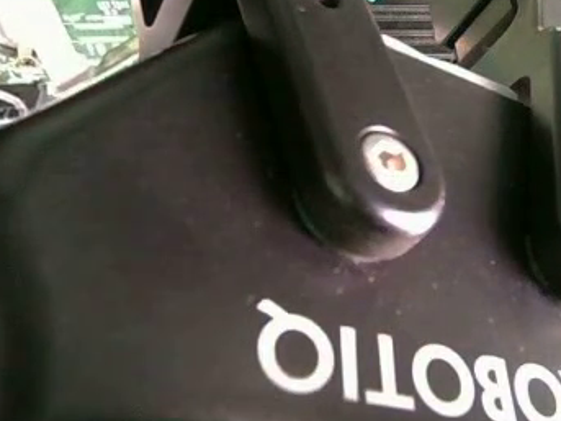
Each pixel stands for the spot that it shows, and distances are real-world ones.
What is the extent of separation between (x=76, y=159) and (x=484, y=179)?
0.051 m

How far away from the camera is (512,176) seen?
3.44 inches

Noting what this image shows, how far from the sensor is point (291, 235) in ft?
0.222

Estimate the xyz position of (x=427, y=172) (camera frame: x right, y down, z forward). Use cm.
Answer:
(1.6, -0.4, 7.1)

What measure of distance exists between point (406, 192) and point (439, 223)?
11 mm

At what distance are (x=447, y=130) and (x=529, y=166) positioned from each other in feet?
0.046

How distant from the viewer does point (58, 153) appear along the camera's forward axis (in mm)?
64

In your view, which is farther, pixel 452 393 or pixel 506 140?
pixel 506 140

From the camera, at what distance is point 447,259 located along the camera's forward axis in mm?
74

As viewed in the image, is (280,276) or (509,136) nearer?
(280,276)

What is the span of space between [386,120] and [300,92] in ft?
0.034

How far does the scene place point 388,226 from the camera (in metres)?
0.066

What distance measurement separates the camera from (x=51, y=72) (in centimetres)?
23.0

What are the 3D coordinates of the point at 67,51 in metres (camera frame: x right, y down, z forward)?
(-0.070, -0.053, 0.222)

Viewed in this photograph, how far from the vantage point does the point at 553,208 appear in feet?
0.259

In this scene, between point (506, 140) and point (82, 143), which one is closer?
point (82, 143)

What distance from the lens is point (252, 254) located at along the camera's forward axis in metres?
0.065

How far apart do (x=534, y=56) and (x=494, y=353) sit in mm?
61

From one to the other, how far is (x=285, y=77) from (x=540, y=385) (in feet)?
0.145

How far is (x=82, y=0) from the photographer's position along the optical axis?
0.204 meters

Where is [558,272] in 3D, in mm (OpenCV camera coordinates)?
(34, 8, 76)
